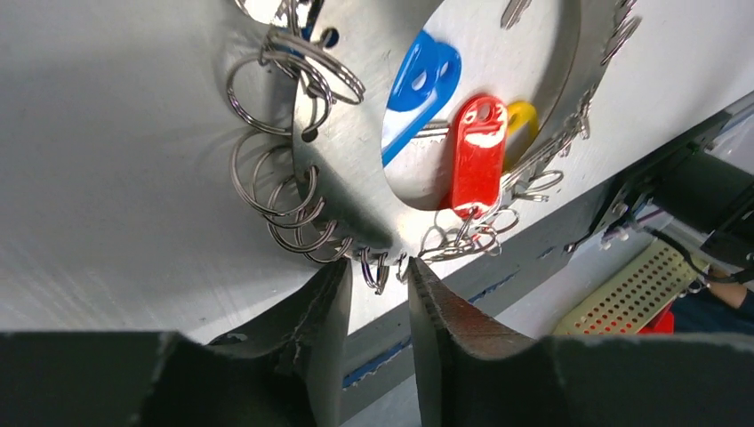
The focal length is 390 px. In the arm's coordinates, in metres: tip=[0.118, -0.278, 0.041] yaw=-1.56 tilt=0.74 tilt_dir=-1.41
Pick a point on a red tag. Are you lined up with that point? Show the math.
Red tag: at (480, 124)
Going straight down, the gripper lands at: (373, 261)
Error right in the picture ≈ 0.047 m
Error up in the picture ≈ 0.043 m
Picture right, in the arm's axes = (cos(yaw), sin(yaw)) = (cos(-1.56), sin(-1.56)) = (0.011, -1.000)
Picture up, in the arm's axes = (-sin(yaw), cos(yaw)) = (1.000, 0.011)
Move = error right × picture right + error up × picture up = 0.047 × (0.011, -1.000) + 0.043 × (1.000, 0.011) = (0.044, -0.047) m
Target = tip + move = (0.118, -0.278) + (0.044, -0.047) = (0.162, -0.325) m
Length of the move = √(0.044² + (-0.047)²) = 0.064 m
Lined up (within 0.02 m)? 0.064 ≥ 0.02, so no
